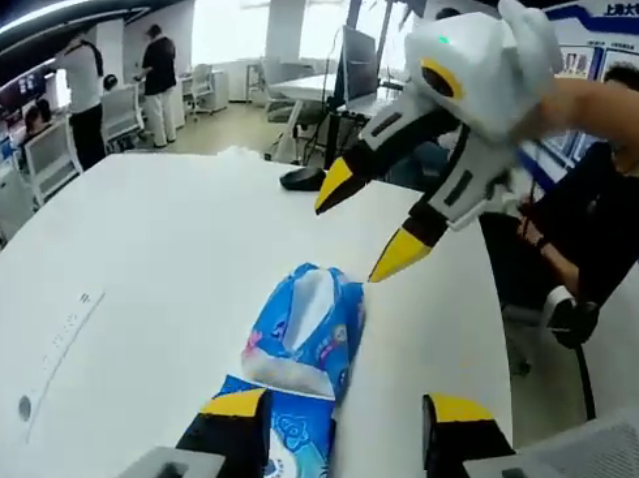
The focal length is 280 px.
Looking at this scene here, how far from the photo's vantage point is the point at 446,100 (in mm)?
136

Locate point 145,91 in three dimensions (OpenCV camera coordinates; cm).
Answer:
(-193.5, -165.2, 224.6)

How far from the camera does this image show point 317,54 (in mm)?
3436

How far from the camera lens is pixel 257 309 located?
0.318m

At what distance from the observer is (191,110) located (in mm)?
3418

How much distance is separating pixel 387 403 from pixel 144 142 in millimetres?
3545

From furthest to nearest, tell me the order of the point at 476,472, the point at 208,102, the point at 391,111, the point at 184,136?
the point at 208,102 > the point at 184,136 > the point at 391,111 > the point at 476,472

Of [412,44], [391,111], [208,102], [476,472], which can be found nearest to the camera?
[476,472]

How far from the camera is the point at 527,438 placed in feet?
2.319

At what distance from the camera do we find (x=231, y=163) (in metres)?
0.634

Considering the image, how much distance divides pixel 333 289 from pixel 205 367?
0.533ft

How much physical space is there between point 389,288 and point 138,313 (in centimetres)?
34.0

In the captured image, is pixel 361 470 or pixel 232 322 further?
pixel 232 322

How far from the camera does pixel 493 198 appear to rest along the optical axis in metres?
0.147

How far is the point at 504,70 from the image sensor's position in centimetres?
9.0

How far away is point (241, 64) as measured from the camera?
3.594 meters

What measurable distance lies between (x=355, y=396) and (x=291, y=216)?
311 mm

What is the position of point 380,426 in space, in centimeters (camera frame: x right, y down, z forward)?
(5.5, 17.9, 21.4)

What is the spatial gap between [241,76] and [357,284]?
4.543 m

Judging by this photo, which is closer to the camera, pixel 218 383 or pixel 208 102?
pixel 218 383

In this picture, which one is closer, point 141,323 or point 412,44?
point 412,44

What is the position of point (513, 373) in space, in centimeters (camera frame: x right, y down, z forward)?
(93.4, 63.7, 97.1)

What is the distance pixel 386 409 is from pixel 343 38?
31.28 inches
